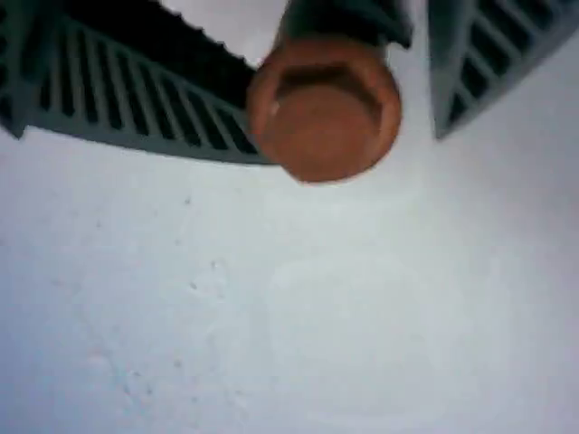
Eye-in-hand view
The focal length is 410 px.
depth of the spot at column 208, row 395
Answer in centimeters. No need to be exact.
Roughly 21 centimeters from the viewpoint.
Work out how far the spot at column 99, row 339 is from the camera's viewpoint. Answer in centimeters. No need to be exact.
Roughly 21 centimeters.
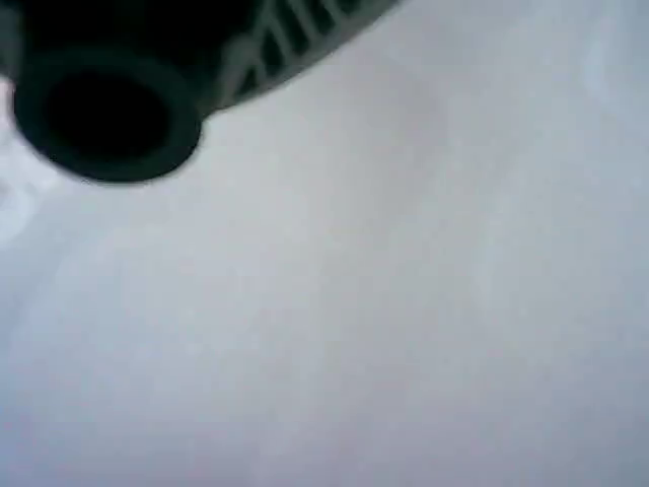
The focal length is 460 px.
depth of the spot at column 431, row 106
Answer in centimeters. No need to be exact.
Roughly 21 centimeters from the viewpoint.
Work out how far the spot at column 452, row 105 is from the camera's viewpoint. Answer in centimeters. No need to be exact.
Roughly 21 centimeters.
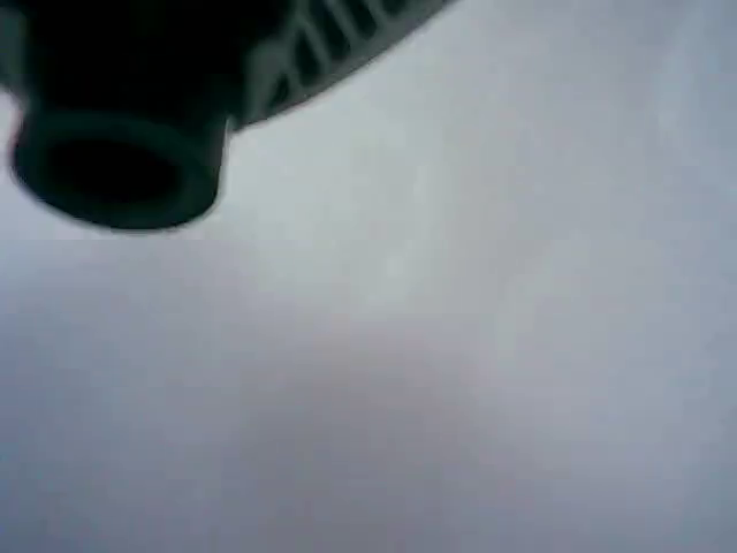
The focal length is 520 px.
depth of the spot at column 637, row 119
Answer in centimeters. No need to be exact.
Roughly 16 centimeters from the viewpoint.
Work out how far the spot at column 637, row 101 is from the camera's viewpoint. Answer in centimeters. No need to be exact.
Roughly 16 centimeters.
